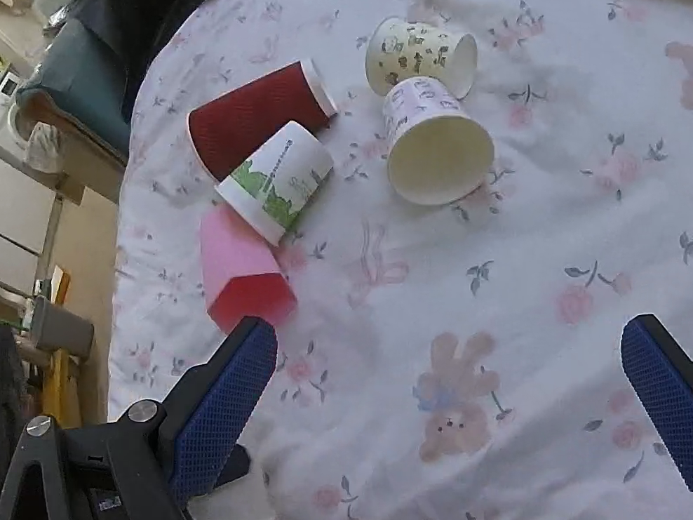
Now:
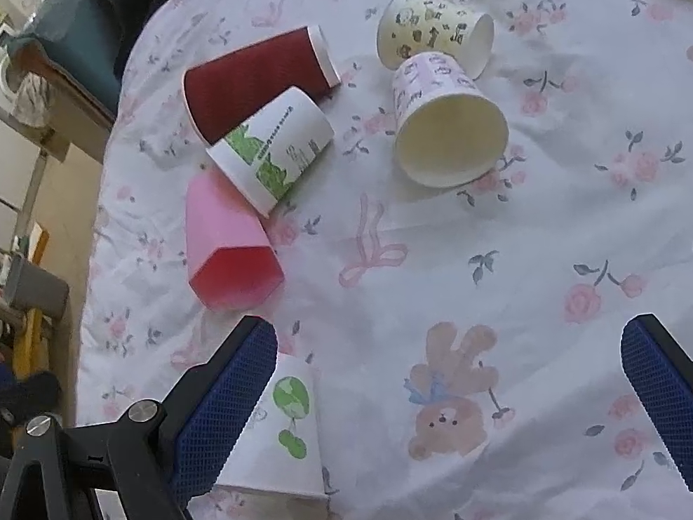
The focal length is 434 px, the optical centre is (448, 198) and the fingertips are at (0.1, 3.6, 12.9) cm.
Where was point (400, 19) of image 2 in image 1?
[386, 47]
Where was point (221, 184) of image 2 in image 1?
[232, 218]
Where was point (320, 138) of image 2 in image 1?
[321, 167]
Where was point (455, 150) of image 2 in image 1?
[445, 169]
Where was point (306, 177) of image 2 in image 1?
[311, 206]
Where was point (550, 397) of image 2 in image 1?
[550, 395]
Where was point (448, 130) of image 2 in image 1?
[436, 151]
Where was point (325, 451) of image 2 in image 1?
[343, 461]
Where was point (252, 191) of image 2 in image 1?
[261, 222]
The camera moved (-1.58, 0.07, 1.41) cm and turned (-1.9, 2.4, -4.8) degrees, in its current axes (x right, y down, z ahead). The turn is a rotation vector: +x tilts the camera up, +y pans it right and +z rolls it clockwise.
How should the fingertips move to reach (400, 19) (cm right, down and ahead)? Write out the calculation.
Match in image 1: (386, 47)
Lens distortion: small
Without the rotation = (386, 47) rotated by (1.9, -2.4, 4.8) degrees = (380, 24)
Disparity in x = 380 − 400 = -20 px
Pixels from centre = 380 − 448 = -68 px
Depth = (focal length × move right − pixels from centre × move ahead) / disparity = (434 × (-1.58) − (-68) × 1.41) / (-20) = (-685.72 − (-95.88)) / (-20) = -589.84 / (-20) = 29.5 cm
Right of the camera ≈ -3.4 cm
Down from the camera ≈ -13.0 cm
Offset = (right, down, depth) − fingertips = (-3.4, -13.0, 29.5) − (0.1, 3.6, 12.9) = (-3.5, -16.6, 16.6) cm
Between the fingers? no
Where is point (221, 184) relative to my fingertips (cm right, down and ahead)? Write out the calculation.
Match in image 1: (232, 218)
Lens distortion: large, but it has little effect on this depth
Without the rotation = (232, 218) rotated by (1.9, -2.4, 4.8) degrees = (209, 185)
Disparity in x = 209 − 221 = -12 px
Pixels from centre = 209 − 448 = -239 px
Depth = (focal length × move right − pixels from centre × move ahead) / disparity = (434 × (-1.58) − (-239) × 1.41) / (-12) = (-685.72 − (-336.99)) / (-12) = -348.73 / (-12) = 29.1 cm
Right of the camera ≈ -16.8 cm
Down from the camera ≈ -1.0 cm
Offset = (right, down, depth) − fingertips = (-16.8, -1.0, 29.1) − (0.1, 3.6, 12.9) = (-16.9, -4.6, 16.2) cm
Between the fingers? no
